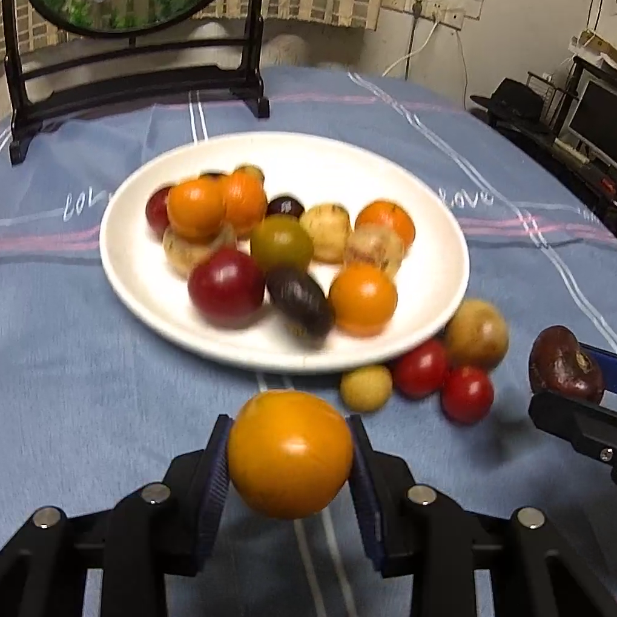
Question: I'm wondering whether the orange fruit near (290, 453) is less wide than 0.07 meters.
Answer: Yes.

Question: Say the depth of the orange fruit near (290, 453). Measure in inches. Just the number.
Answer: 3.6

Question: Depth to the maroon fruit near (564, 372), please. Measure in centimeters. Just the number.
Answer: 11.6

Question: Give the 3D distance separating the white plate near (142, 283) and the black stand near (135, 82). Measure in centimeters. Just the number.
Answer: 38.5

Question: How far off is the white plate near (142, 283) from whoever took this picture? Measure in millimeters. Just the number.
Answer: 215

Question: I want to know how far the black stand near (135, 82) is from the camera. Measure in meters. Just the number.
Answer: 0.402

